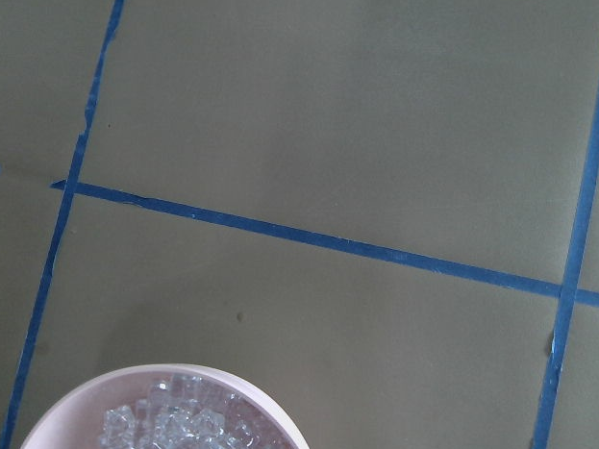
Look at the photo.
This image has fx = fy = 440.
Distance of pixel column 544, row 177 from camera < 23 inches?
yes

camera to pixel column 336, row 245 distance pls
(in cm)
34.7

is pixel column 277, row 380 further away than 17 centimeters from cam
yes

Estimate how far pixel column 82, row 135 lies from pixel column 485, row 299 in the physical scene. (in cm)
35.6

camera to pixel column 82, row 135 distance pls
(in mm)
385

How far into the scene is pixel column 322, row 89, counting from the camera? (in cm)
35.9

